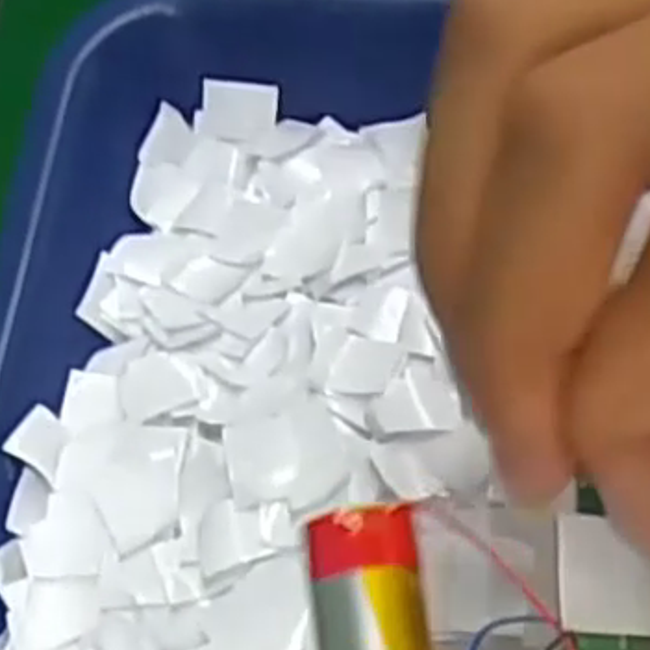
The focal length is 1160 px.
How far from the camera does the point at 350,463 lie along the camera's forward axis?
0.25 m

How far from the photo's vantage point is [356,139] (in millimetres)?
318

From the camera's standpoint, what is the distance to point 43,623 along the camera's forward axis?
25.3cm

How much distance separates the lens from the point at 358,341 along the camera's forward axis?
268 mm

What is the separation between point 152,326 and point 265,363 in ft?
0.11

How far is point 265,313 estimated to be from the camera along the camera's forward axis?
0.29 meters

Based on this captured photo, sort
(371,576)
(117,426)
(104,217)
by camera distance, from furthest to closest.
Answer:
(104,217)
(117,426)
(371,576)

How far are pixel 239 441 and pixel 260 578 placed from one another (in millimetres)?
32

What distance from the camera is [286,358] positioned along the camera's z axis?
0.28 metres

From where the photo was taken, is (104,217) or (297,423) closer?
(297,423)

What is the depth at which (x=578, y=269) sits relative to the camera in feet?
0.43

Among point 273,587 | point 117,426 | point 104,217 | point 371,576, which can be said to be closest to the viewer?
point 371,576

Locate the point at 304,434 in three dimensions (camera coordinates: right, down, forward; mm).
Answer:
(-4, 24, 261)

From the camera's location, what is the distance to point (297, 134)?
0.32 meters

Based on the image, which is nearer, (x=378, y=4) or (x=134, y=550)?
(x=134, y=550)

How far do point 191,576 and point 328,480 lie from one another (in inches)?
1.40

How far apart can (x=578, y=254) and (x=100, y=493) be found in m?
0.16

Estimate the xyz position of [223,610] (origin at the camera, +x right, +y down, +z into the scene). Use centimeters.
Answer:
(-2.1, 6.0, 24.6)

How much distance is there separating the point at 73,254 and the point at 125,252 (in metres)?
0.01

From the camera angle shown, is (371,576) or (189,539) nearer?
(371,576)

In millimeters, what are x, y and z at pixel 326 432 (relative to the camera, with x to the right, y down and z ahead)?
(0, 24, 259)

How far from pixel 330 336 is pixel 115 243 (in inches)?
2.75

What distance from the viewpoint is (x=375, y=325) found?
0.27 m
